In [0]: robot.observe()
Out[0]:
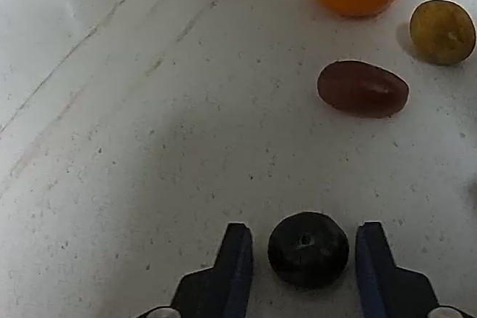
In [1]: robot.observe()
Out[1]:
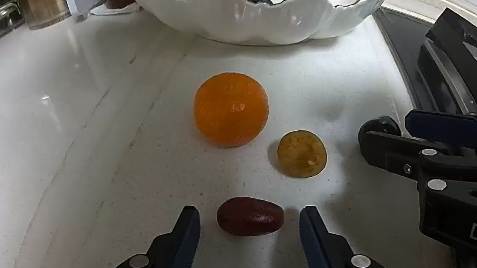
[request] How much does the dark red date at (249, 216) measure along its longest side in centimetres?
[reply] 3.3 cm.
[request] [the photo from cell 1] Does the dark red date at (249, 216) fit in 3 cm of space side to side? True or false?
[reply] True.
